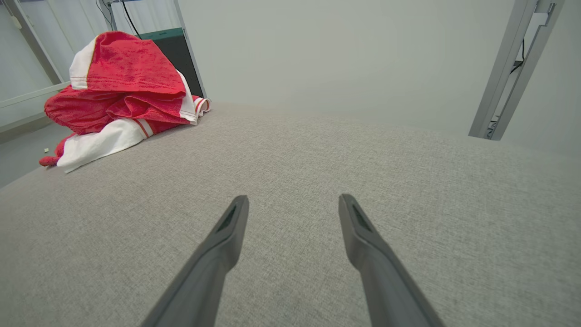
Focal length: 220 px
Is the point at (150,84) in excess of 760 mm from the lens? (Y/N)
N.
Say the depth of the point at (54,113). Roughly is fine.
Roughly 308 mm.
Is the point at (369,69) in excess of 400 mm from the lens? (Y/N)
Y.
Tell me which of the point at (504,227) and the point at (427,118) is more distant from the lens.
Looks like the point at (427,118).
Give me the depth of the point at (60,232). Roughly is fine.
Around 206 mm.
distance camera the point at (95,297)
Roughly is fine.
About 150 mm.
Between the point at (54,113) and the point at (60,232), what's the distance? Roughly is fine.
The distance is about 216 mm.
